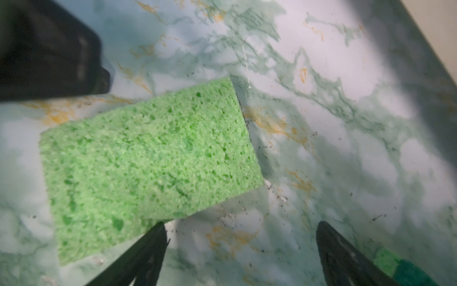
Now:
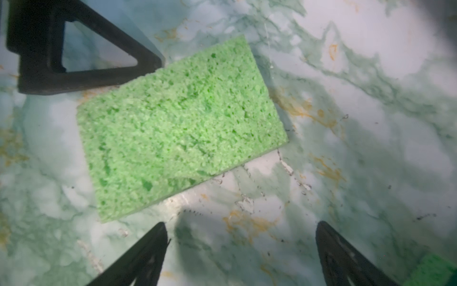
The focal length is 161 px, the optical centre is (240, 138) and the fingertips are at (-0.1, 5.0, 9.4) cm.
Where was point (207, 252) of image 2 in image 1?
[191, 271]
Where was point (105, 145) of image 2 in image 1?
[73, 178]
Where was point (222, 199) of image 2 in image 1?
[204, 216]
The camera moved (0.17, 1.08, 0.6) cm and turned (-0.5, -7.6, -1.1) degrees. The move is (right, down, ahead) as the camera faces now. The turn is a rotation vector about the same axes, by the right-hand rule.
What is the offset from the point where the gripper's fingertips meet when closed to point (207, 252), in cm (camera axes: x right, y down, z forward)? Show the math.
Match in image 1: (191, 271)
Lens distortion: small, but non-square pixels can throw off triangulation
Depth: about 10.4 cm
Right of the camera: about -2.2 cm
Down from the camera: about 7.0 cm
Offset = (right, down, depth) - fingertips = (-2.2, 7.0, 10.4) - (-0.1, 5.0, 9.4) = (-2.1, 2.0, 1.0) cm
If I closed now, would that point be between the fingertips? no
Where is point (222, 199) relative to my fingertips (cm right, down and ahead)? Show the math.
Match in image 1: (204, 216)
Lens distortion: small
Without the rotation = (204, 216) rotated by (0.5, 7.6, 1.1) degrees = (225, 212)
Shift in y = 212 - 199 = 13 px
Pixels from centre = 212 - 138 = 74 px
Depth = (focal length * move down - pixels from centre * move ahead) / shift = (161 * 1.08 - 74 * 0.6) / 13 = (173.88 - 44.4) / 13 = 129.48 / 13 = 10.0 cm
Right of the camera: about -1.2 cm
Down from the camera: about 3.6 cm
Offset = (right, down, depth) - fingertips = (-1.2, 3.6, 10.0) - (-0.1, 5.0, 9.4) = (-1.1, -1.4, 0.6) cm
If I closed now, would that point be between the fingertips? maybe
